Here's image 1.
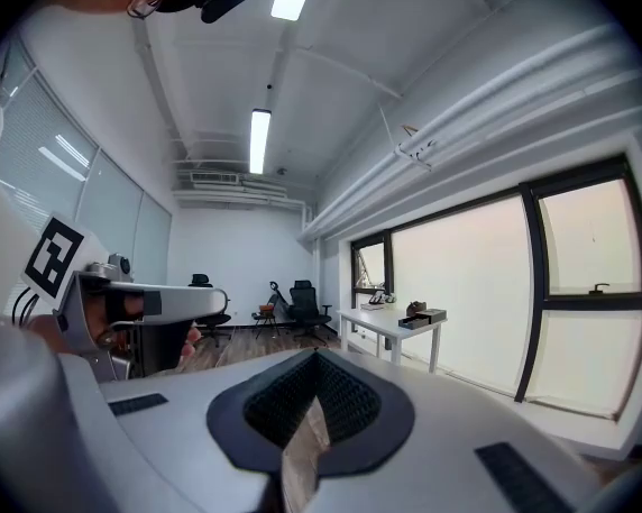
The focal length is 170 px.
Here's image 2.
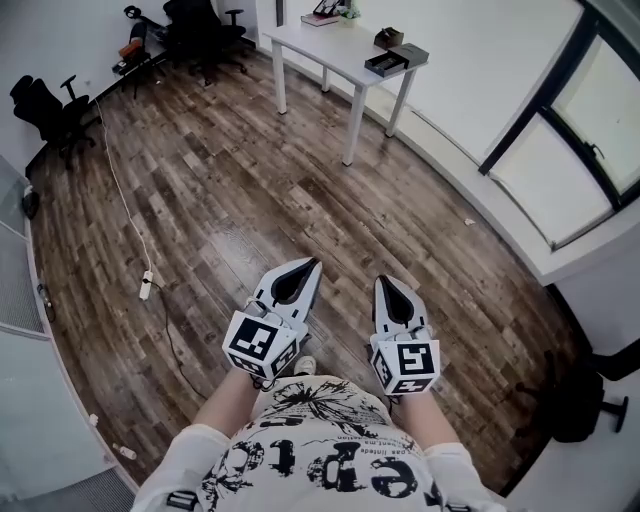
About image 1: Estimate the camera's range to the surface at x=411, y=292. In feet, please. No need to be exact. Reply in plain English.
It's about 6 feet away.
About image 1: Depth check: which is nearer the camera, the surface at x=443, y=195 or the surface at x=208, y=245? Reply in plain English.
The surface at x=443, y=195 sits closer.
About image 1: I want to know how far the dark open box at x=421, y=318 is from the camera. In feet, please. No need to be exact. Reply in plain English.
Depth: 4 feet.
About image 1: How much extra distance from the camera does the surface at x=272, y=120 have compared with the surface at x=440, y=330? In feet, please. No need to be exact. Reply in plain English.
Just about 3 feet.
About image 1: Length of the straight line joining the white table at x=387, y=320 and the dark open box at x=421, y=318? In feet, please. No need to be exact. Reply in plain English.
About 1 foot, straight-line.
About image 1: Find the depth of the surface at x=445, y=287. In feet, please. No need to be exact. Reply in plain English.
Looks like 5 feet.
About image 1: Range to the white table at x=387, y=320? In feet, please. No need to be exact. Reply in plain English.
4 feet.
